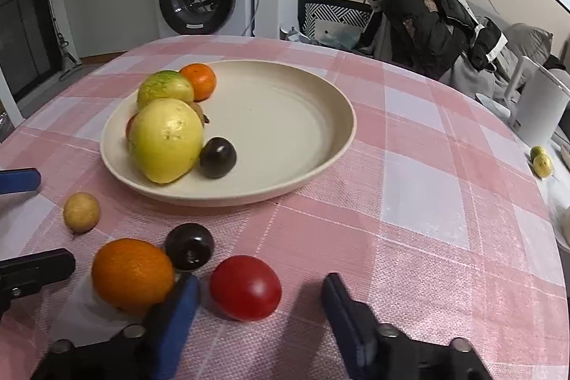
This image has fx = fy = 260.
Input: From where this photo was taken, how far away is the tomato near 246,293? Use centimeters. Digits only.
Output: 10.6
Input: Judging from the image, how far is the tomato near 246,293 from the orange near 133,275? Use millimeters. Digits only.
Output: 47
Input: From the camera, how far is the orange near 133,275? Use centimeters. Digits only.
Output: 9.6
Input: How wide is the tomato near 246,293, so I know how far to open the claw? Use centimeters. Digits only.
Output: 3.2
